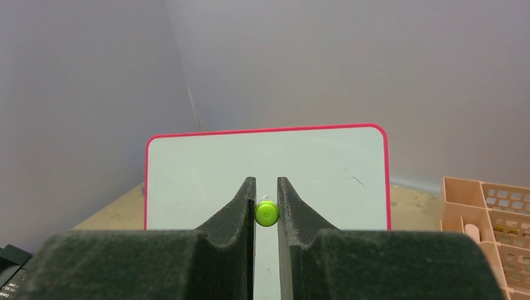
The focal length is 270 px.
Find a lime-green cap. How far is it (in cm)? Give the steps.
Position in the image: (267, 210)
Edges: (267, 200), (267, 226)
Size in pixels = 226 − 200 = 26 px
Real size ≈ 1.0 cm
Distance from the camera = focal length × real size ÷ size in pixels = 270 × 1.0 ÷ 26 = 10.4 cm
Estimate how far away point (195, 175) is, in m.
0.47
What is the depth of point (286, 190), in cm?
11.9
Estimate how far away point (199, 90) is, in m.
0.96
